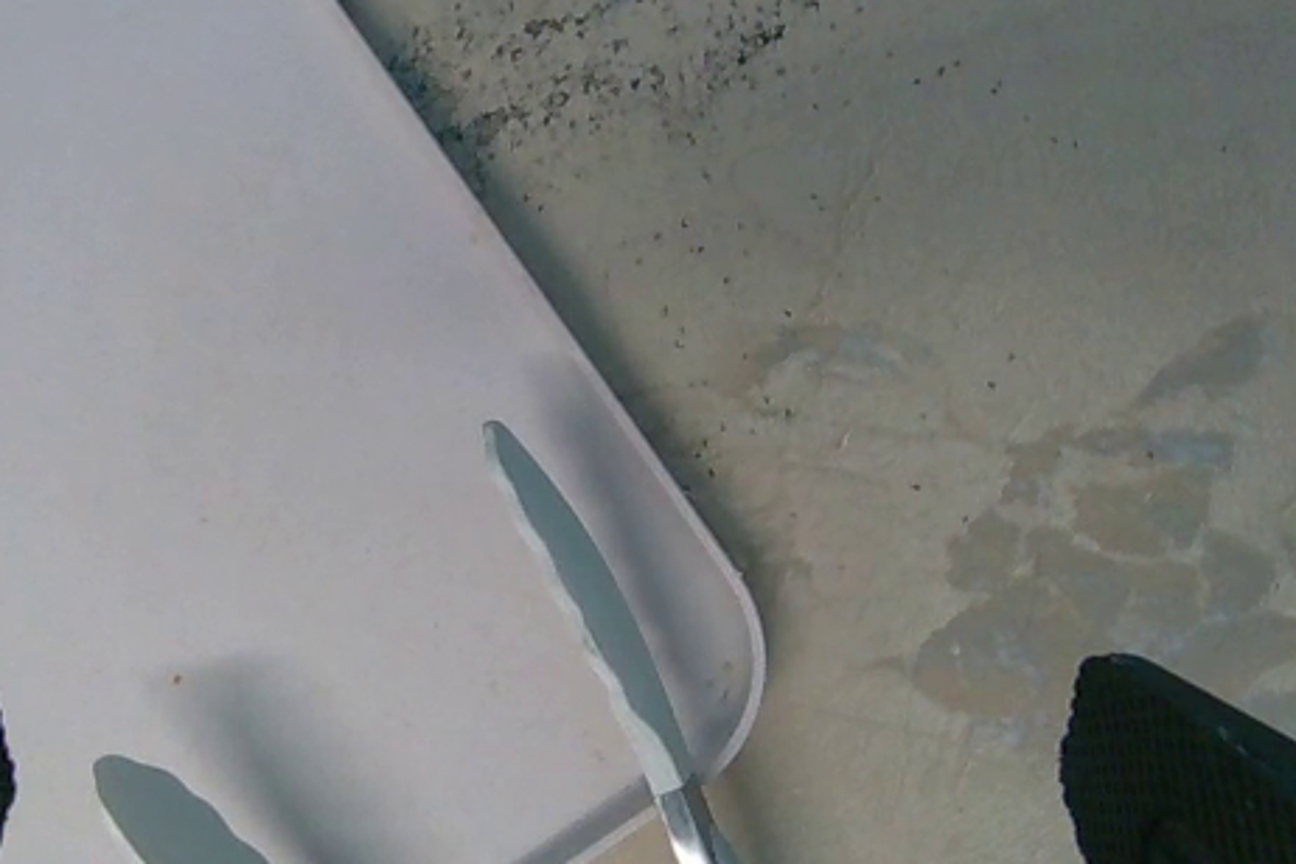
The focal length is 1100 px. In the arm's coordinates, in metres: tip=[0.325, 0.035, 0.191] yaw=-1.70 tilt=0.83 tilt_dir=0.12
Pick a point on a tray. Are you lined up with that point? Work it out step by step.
Tray: at (88, 321)
Where the gripper would land, going straight down: (742, 703)
Error right in the image ≈ -0.198 m
Error up in the image ≈ 0.117 m
Image right, in the arm's axes = (cos(yaw), sin(yaw)) = (cos(-1.70), sin(-1.70)) = (-0.129, -0.992)
Image up, in the arm's axes = (-sin(yaw), cos(yaw)) = (0.992, -0.129)
Move = error right × image right + error up × image up = -0.198 × (-0.129, -0.992) + 0.117 × (0.992, -0.129) = (0.142, 0.181) m
Goal = tip + move = (0.325, 0.035) + (0.142, 0.181) = (0.467, 0.216) m
Length of the move = √(0.142² + 0.181²) = 0.230 m
Lined up (within 0.02 m)? 0.230 ≥ 0.02, so no
